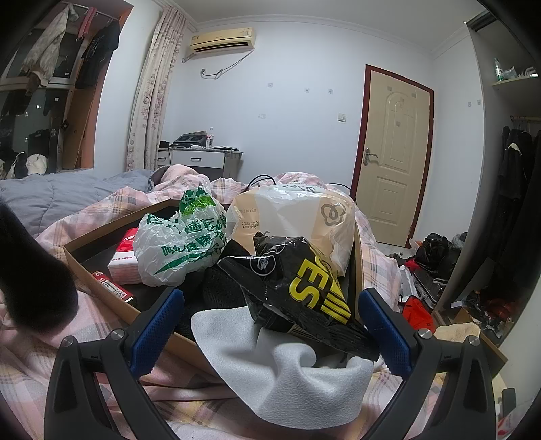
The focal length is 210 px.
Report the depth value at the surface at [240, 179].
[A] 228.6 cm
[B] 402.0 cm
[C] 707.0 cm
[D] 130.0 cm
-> [A]
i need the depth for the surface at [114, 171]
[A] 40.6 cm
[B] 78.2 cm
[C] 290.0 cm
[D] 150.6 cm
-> [D]
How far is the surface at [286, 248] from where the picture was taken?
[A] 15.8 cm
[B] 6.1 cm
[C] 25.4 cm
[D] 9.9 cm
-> [D]
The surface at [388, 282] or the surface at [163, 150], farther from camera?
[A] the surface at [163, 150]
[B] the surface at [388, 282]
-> [A]
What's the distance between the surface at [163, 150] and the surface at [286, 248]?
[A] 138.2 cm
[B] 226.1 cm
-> [B]
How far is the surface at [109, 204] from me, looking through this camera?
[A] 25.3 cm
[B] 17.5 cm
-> [A]
